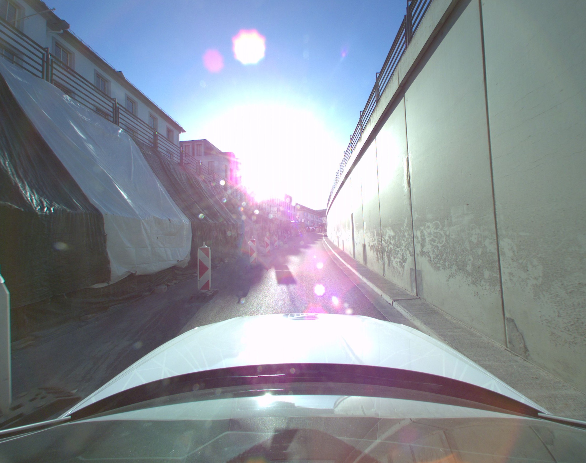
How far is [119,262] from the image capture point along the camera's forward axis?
15.4ft

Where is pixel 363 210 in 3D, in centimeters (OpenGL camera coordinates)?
(255, 73, -838)

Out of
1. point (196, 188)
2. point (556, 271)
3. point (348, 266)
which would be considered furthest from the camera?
point (196, 188)

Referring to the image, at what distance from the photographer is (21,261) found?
3008 mm

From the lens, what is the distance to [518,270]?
2367 millimetres

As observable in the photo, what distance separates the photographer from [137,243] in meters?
5.12

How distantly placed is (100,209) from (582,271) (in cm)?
682

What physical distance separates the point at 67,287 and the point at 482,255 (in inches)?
245

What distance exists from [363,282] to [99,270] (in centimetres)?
611

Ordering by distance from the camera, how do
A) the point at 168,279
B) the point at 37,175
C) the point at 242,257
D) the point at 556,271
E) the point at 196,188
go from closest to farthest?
the point at 556,271
the point at 37,175
the point at 168,279
the point at 196,188
the point at 242,257

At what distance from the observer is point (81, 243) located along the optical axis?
12.6ft

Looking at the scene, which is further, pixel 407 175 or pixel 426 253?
pixel 407 175

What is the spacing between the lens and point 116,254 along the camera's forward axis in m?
4.61

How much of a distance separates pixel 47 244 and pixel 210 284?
278 centimetres

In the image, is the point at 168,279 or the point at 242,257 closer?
the point at 168,279

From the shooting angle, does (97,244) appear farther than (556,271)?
Yes

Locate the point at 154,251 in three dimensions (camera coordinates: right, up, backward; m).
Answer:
(-3.68, -0.54, -5.68)

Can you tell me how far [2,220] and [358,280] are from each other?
7.01 m

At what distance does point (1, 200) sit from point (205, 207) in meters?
7.79

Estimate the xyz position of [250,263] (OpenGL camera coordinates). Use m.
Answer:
(-2.05, -1.44, -9.56)

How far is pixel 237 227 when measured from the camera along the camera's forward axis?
12.7m

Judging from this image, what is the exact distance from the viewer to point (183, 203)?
8521 millimetres

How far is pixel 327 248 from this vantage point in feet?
54.1
